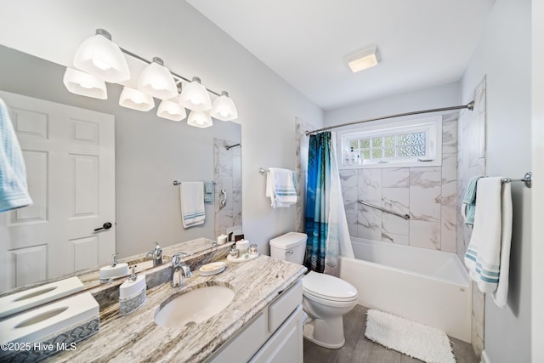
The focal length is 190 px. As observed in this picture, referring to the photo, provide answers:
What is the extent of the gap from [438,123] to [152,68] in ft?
9.68

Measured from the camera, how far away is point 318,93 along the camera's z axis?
2.47 metres

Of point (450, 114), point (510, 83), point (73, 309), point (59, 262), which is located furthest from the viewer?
point (450, 114)

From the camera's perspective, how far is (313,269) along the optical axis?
2.29 meters

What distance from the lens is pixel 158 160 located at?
1.06 m

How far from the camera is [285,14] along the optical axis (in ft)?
4.30

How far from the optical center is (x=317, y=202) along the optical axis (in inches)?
92.4

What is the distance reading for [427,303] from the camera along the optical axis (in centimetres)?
169

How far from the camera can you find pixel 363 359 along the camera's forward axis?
4.66 feet

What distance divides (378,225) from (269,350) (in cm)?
235

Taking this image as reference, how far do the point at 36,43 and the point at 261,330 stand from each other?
4.76ft

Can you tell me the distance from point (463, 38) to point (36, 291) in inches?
115

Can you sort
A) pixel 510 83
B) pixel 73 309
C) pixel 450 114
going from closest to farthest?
pixel 73 309 < pixel 510 83 < pixel 450 114

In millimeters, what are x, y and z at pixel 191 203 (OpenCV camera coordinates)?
(-508, 140, 1216)

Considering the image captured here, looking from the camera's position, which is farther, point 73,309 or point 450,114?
point 450,114

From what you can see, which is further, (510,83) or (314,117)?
(314,117)

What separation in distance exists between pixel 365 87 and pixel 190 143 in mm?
2168

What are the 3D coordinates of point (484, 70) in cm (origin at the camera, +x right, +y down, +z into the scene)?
(155, -81, 141)

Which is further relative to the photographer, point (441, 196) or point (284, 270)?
point (441, 196)

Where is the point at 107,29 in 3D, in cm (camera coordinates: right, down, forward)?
(-78, -72, 91)

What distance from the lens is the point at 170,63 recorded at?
1.15 m

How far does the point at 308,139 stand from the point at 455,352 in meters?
2.33

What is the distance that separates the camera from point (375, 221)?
8.84 ft
